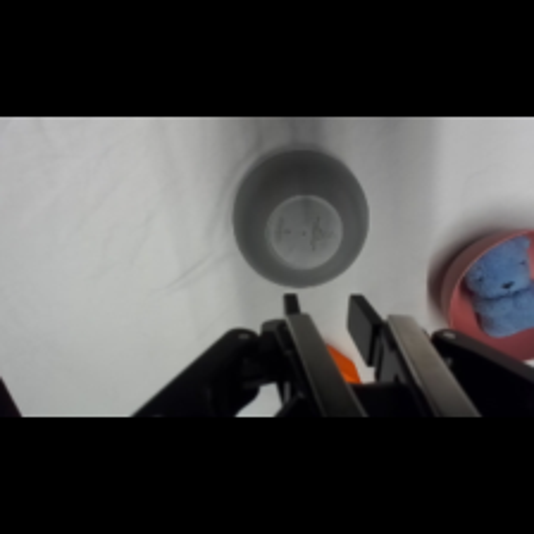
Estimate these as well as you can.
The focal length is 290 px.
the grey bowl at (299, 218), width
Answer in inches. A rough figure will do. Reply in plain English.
Edge to edge, the grey bowl at (299, 218) spans 6 in.
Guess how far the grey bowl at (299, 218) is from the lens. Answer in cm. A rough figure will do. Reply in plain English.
The grey bowl at (299, 218) lies at roughly 32 cm from the camera.
